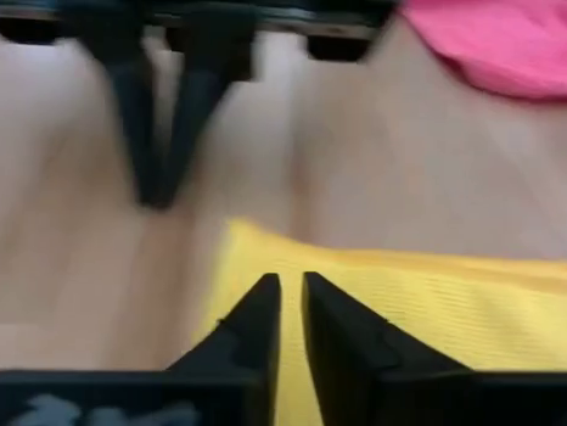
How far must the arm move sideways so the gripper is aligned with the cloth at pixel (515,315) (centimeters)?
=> right 8.8 centimeters
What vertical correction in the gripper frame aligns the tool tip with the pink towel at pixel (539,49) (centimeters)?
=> up 7.2 centimeters
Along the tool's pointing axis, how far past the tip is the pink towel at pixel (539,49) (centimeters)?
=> about 21.6 centimeters
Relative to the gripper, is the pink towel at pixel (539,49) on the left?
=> no
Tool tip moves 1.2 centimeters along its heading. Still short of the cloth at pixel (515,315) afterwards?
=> yes
